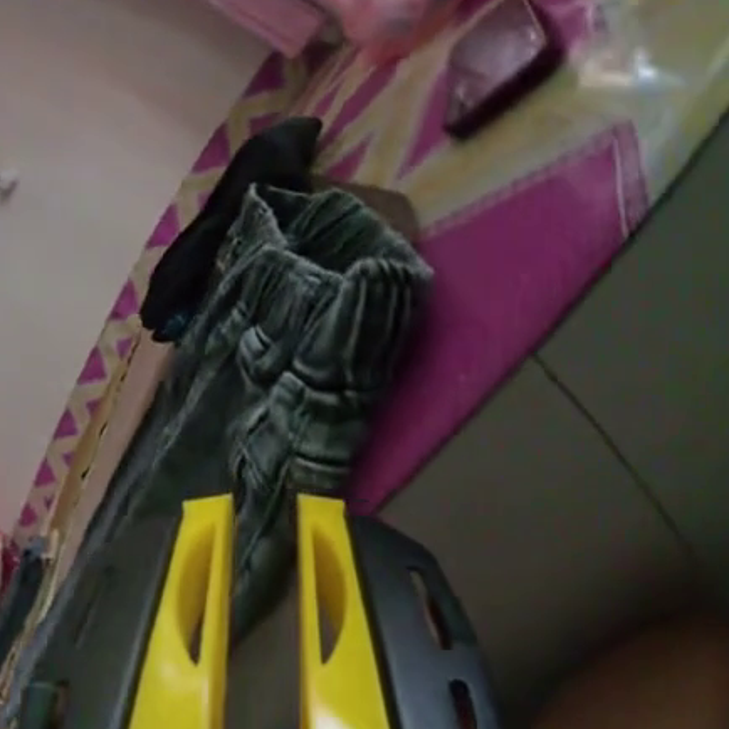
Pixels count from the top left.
- shallower of the spot at pixel column 108, row 266 and the spot at pixel column 571, row 225: the spot at pixel column 571, row 225
- the spot at pixel column 293, row 88 distance from lens: 198 centimeters
- lens-to-spot at pixel column 98, row 387 distance: 229 centimeters
- lens-to-spot at pixel column 62, row 120 distance: 175 centimeters
